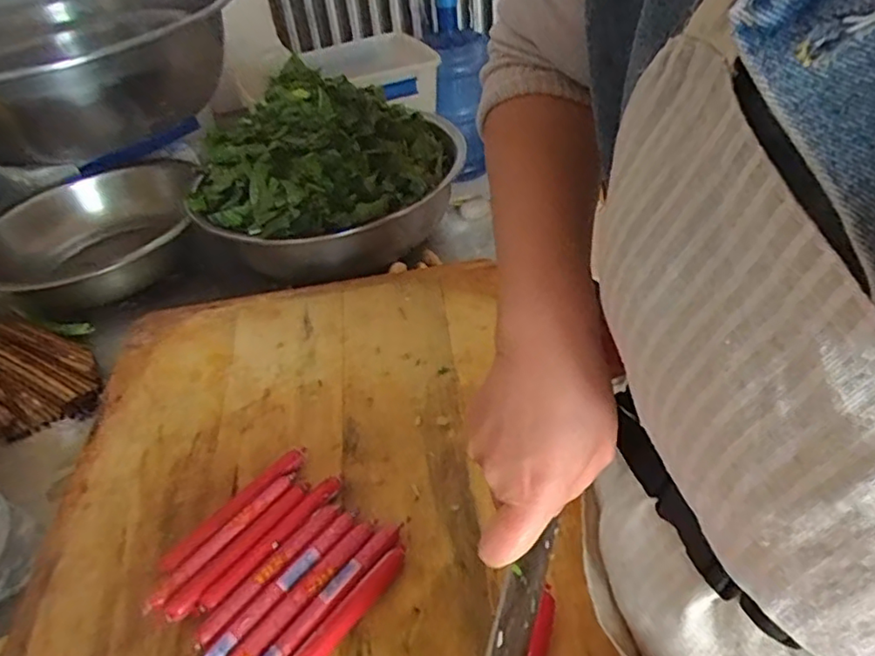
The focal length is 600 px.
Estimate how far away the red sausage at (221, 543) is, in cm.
47.9
